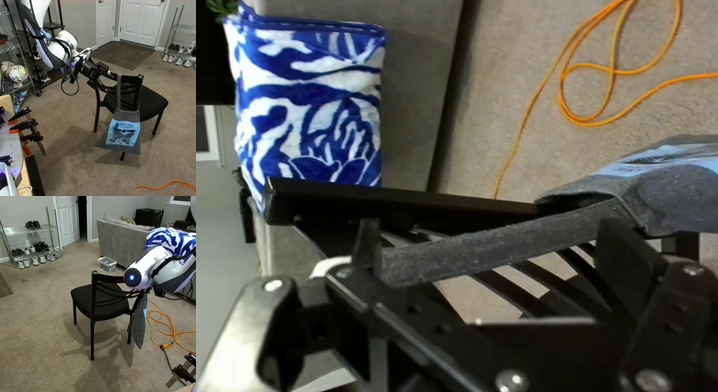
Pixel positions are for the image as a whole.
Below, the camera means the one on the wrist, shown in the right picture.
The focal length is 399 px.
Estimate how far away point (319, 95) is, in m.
1.132
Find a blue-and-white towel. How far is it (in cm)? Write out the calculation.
Location: (310, 103)
Edge pixels: (235, 106), (380, 92)
Size in the image = sqrt((380 - 235)^2 + (106 - 92)^2) = 146 px
Actual size ≈ 43.5 cm
Distance = focal length * actual size / size in the image = 399 * 43.5 / 146 = 118.9 cm
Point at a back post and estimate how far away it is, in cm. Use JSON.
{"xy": [392, 204], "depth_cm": 28.8}
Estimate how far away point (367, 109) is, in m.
1.212
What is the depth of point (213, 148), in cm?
433.3
